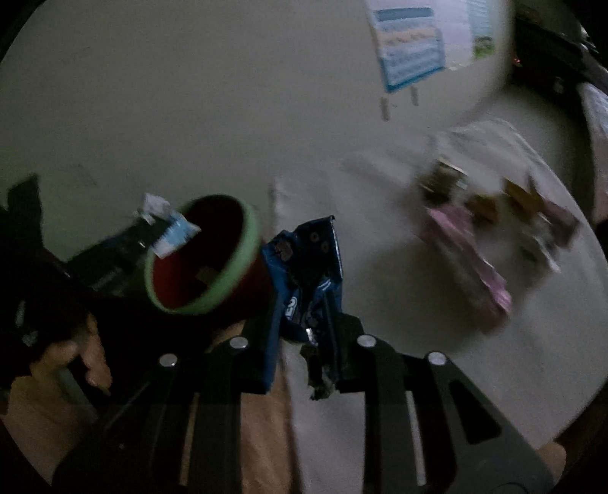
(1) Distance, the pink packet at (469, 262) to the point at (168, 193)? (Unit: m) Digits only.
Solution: 0.565
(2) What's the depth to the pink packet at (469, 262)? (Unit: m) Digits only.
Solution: 0.190
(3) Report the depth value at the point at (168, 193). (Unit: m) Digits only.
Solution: 0.464
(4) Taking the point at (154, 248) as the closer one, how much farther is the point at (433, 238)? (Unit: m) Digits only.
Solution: 0.057
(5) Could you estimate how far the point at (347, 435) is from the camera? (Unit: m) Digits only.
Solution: 0.174
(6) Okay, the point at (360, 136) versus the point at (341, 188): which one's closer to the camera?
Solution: point at (341, 188)
